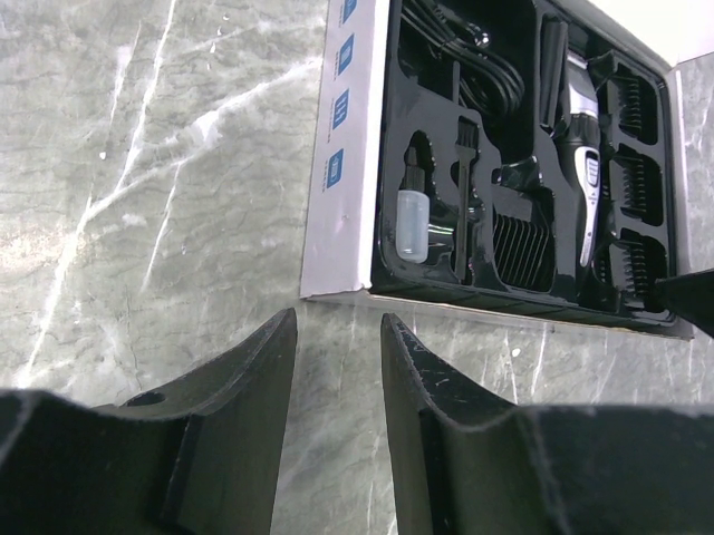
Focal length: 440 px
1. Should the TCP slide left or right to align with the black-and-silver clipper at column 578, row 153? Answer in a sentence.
Relative to my fingers, the black-and-silver clipper at column 578, row 153 is on my right.
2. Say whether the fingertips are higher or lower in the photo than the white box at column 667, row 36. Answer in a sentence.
The fingertips are lower in the photo.
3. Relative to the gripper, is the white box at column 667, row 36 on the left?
No
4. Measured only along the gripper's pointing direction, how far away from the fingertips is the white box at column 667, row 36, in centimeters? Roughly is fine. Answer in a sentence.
The forward distance from the fingertips along the tool axis to the white box at column 667, row 36 is 25 cm.
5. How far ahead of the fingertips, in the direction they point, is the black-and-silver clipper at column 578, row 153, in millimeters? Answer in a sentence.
Measured along the approach axis, the fingertips are short of the black-and-silver clipper at column 578, row 153 by 151 mm.
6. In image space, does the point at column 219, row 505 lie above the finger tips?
No.
